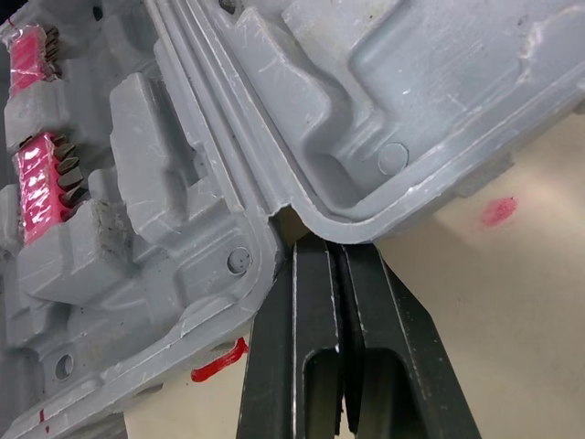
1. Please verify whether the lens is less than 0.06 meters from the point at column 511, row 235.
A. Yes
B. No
B.
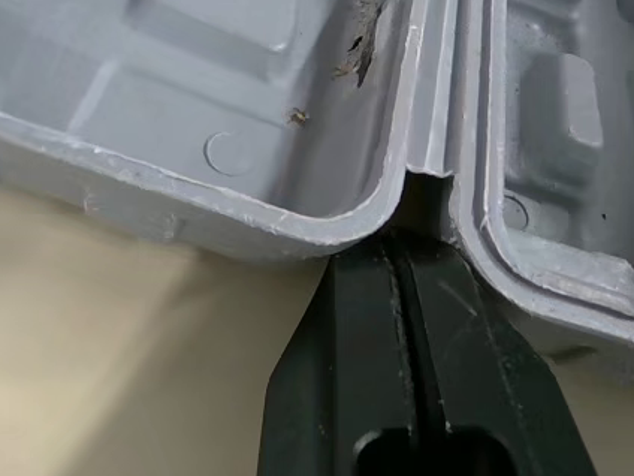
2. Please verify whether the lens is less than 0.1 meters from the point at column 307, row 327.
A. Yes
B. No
A.
